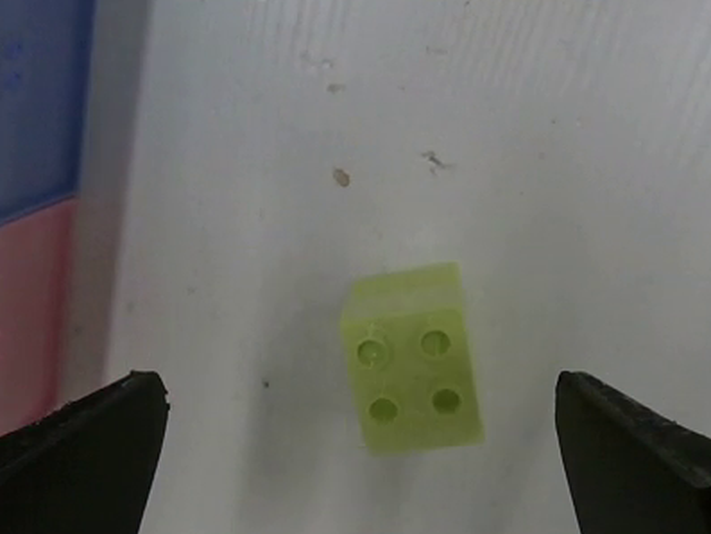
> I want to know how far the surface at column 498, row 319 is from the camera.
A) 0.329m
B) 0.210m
B
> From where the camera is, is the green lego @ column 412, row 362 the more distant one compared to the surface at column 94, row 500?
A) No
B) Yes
B
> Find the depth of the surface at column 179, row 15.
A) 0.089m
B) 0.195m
B
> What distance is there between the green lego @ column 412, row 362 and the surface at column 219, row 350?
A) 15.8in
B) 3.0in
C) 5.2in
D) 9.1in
B
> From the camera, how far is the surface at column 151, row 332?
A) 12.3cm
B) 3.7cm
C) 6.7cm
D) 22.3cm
D
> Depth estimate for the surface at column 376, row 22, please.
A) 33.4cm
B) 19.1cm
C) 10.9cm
B
